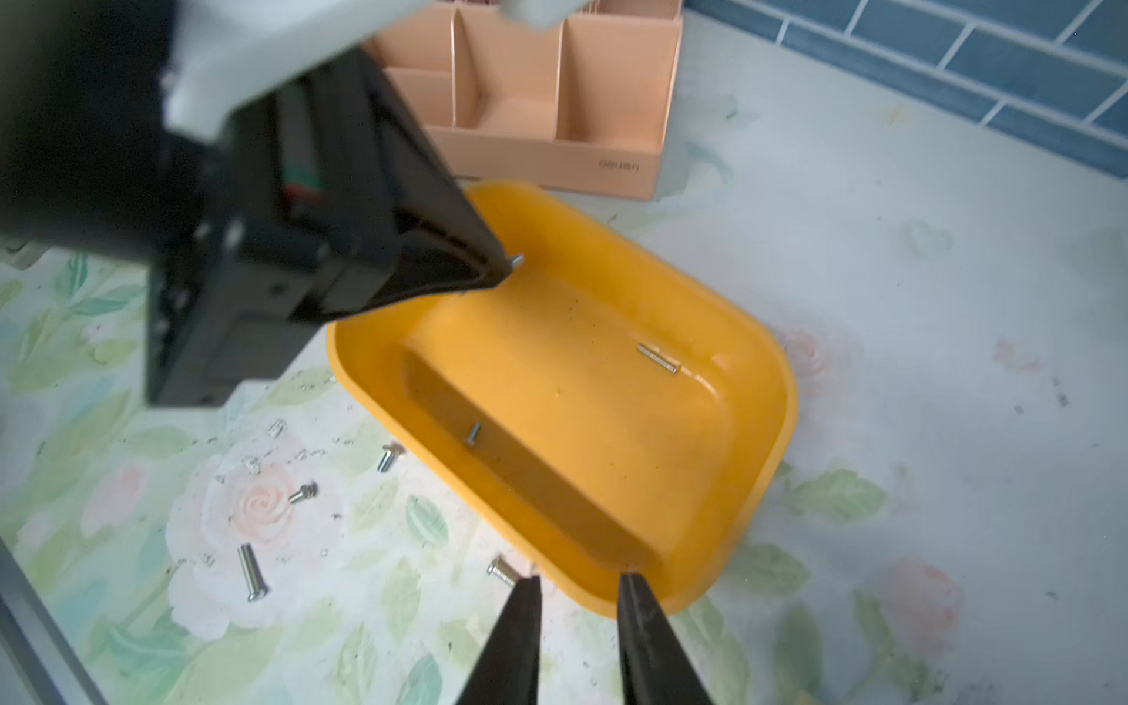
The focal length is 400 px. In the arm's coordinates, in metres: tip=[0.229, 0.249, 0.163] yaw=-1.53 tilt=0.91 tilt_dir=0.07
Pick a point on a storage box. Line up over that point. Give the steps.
Storage box: pixel (561, 98)
Going straight down, the gripper lands at: (578, 582)
Offset right in the picture ≈ -0.013 m
Offset up in the picture ≈ 0.323 m
Picture right, in the arm's axes = (cos(yaw), sin(yaw)) = (cos(-1.53), sin(-1.53)) = (0.041, -0.999)
Picture up, in the arm's axes = (-sin(yaw), cos(yaw)) = (0.999, 0.041)
Move = offset right * picture right + offset up * picture up = -0.013 * (0.041, -0.999) + 0.323 * (0.999, 0.041) = (0.322, 0.026) m
New position = tip + move = (0.229, 0.249) + (0.322, 0.026) = (0.551, 0.275) m
Distance to move = sqrt(0.322^2 + 0.026^2) = 0.323 m
Lined up before moving (within 0.02 m)? 0.323 >= 0.02, so no
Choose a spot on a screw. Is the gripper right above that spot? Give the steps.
Screw: pixel (248, 561)
Going straight down, the gripper lands at: (578, 582)
Offset right in the picture ≈ -0.202 m
Offset up in the picture ≈ 0.007 m
Picture right, in the arm's axes = (cos(yaw), sin(yaw)) = (cos(-1.53), sin(-1.53)) = (0.041, -0.999)
Picture up, in the arm's axes = (-sin(yaw), cos(yaw)) = (0.999, 0.041)
Move = offset right * picture right + offset up * picture up = -0.202 * (0.041, -0.999) + 0.007 * (0.999, 0.041) = (-0.001, 0.202) m
New position = tip + move = (0.229, 0.249) + (-0.001, 0.202) = (0.228, 0.451) m
Distance to move = sqrt((-0.001)^2 + 0.202^2) = 0.202 m
Lined up (within 0.02 m)? 0.202 >= 0.02, so no
